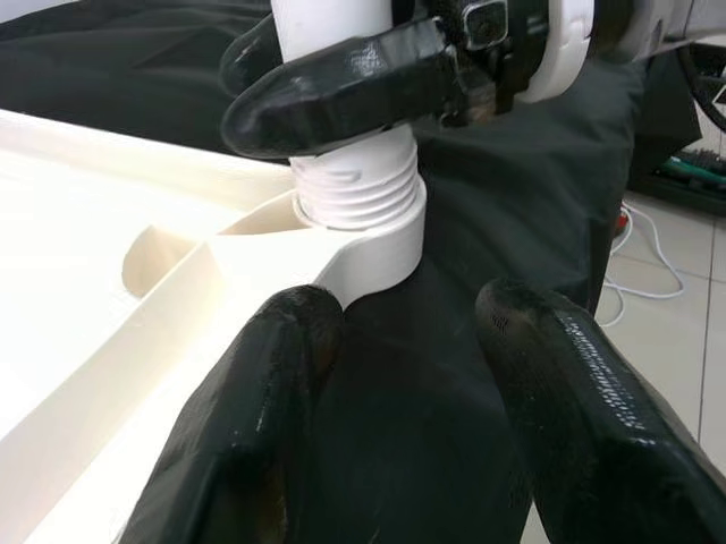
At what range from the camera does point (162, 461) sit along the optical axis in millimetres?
60

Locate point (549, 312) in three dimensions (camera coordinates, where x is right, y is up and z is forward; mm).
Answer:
(30, -7, 74)

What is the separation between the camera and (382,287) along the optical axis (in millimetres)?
185

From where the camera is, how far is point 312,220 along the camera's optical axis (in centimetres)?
16.9

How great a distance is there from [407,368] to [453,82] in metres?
0.097

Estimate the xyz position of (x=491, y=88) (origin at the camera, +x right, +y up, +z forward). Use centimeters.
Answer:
(3.7, 5.4, 13.3)

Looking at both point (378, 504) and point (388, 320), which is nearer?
point (378, 504)

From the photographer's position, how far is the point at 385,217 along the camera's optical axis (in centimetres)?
16.3

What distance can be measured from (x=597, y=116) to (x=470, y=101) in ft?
0.583

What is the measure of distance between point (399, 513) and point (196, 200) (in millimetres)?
149

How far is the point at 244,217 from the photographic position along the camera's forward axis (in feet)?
0.574

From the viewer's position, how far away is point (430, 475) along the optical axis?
14.0cm

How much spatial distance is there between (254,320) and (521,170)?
196mm

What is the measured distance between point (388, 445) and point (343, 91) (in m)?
0.108

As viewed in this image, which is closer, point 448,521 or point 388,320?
point 448,521

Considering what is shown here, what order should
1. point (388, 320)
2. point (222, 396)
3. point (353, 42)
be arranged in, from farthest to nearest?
point (388, 320)
point (353, 42)
point (222, 396)

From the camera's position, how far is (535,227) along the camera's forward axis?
0.212m

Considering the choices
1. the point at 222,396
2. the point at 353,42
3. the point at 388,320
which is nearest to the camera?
the point at 222,396

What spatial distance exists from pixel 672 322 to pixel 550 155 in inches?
34.37

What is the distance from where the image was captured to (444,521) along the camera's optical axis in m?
0.132

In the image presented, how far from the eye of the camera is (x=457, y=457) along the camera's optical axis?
14.4 centimetres

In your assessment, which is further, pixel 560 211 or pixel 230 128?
pixel 560 211

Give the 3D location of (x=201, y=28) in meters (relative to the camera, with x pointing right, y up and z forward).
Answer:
(-0.153, 0.226, 0.421)
